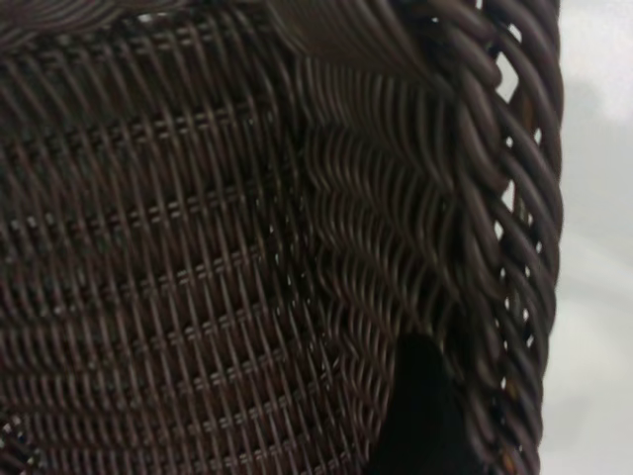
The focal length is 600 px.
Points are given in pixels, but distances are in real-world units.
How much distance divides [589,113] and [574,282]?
70 millimetres

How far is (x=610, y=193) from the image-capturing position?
222 mm

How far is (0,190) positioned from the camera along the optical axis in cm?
20.8

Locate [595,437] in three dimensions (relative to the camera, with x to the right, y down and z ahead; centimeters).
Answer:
(12.8, 9.1, 28.8)

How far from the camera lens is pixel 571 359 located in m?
0.26

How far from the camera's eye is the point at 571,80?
0.657 feet

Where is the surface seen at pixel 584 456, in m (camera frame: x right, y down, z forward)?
(0.125, 0.102, 0.295)

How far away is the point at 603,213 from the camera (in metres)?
0.23

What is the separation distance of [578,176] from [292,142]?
0.336 ft

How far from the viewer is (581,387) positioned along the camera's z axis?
0.889 ft

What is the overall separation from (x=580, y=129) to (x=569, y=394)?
0.13 meters

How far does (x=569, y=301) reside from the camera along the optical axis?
0.25 metres

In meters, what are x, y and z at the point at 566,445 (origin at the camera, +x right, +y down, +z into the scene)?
(0.115, 0.095, 0.289)

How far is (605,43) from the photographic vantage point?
0.635 ft

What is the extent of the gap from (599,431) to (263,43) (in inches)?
9.12

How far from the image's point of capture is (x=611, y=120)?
20.7 centimetres
